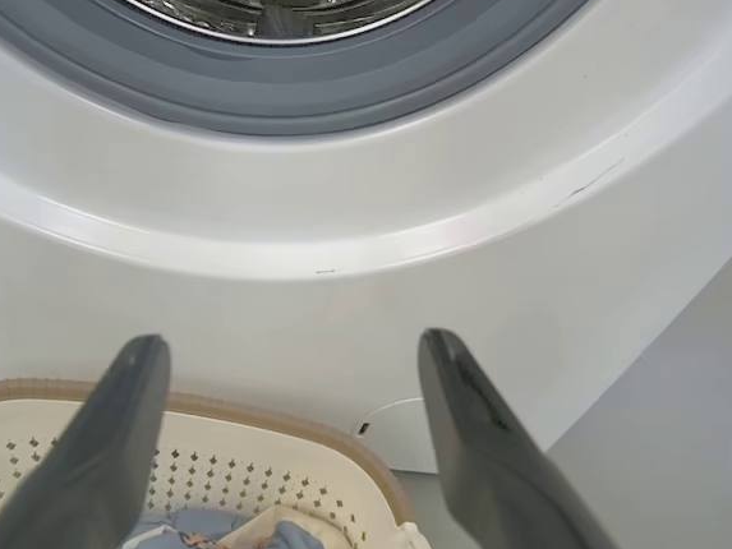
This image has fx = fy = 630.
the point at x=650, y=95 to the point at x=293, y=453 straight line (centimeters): 28
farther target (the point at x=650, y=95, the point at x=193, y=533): point at x=193, y=533
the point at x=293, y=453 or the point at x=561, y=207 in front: point at x=561, y=207
